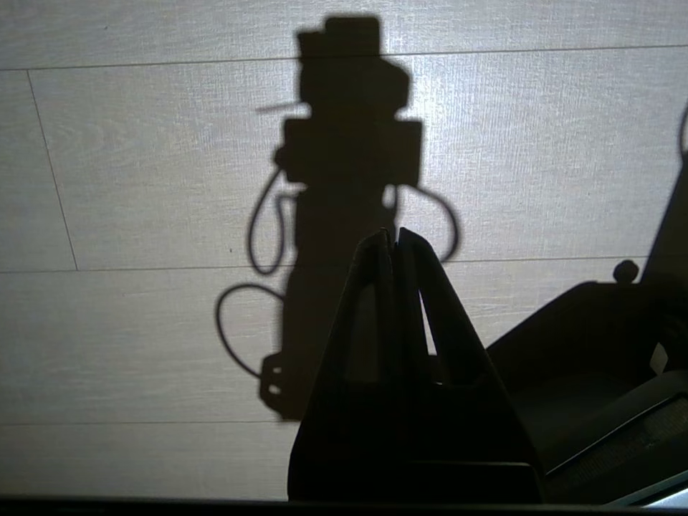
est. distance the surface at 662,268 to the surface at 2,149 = 66.8 centimetres
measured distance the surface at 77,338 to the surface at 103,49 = 30.7 centimetres
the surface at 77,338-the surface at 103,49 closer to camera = the surface at 103,49
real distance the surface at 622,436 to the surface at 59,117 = 53.7 centimetres
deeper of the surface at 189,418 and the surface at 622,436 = the surface at 189,418
